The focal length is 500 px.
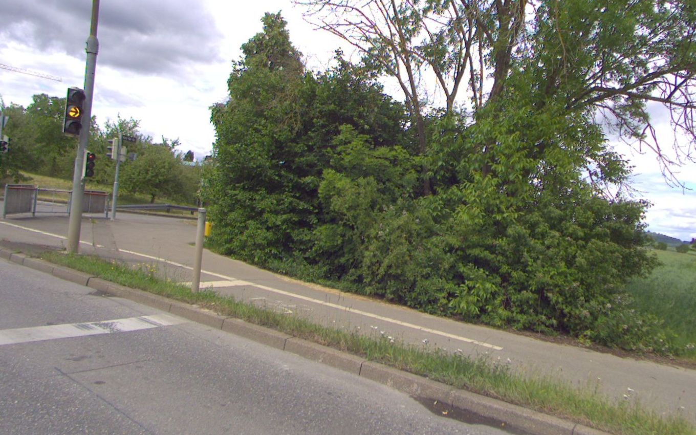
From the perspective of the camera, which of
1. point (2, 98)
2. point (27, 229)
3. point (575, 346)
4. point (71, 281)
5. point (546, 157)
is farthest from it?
point (2, 98)

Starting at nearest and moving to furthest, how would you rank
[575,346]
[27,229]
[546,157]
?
1. [575,346]
2. [546,157]
3. [27,229]

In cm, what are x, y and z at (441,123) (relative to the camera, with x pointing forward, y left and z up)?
(1162, -220, 210)

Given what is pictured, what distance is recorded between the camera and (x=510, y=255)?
10069 mm

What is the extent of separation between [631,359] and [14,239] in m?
13.3

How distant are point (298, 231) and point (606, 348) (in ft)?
24.4

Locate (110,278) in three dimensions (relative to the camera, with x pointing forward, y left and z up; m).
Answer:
(7.89, 3.55, -0.89)

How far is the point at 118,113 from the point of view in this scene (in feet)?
170

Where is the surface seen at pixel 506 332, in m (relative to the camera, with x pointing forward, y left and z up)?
(9.35, -3.03, -2.11)

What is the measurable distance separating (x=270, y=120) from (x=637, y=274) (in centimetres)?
971

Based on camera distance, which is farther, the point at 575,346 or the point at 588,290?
the point at 588,290

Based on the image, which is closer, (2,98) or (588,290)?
(588,290)

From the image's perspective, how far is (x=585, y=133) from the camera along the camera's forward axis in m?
11.8

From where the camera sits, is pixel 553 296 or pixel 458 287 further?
pixel 458 287

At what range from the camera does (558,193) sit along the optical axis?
10855 mm

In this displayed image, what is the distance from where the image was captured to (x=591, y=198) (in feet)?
31.5

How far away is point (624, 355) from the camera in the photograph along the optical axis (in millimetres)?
8703

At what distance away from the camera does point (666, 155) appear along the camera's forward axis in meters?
9.02

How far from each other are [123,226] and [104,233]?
9.61 feet

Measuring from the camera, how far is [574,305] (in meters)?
9.63

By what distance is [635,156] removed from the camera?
12842 mm

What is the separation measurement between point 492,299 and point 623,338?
2.55 metres

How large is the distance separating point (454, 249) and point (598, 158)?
3731mm
